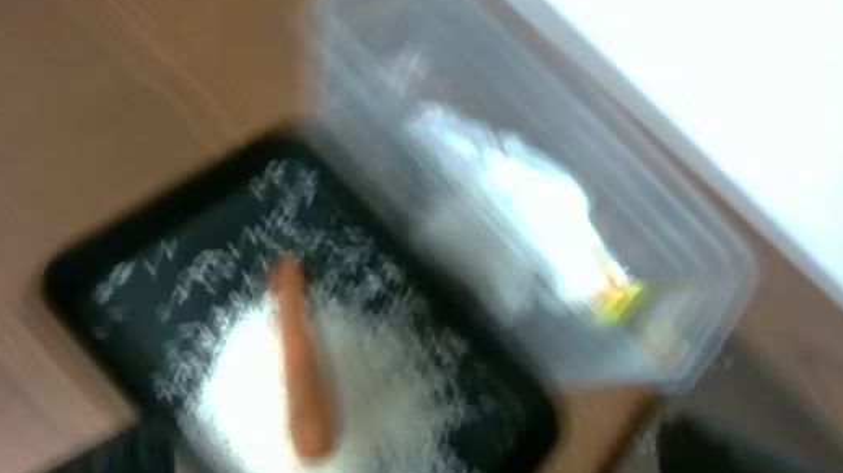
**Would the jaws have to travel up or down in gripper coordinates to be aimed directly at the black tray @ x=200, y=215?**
down

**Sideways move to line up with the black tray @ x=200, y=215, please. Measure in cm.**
left 13.6

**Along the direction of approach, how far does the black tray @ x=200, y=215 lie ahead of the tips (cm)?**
24.4

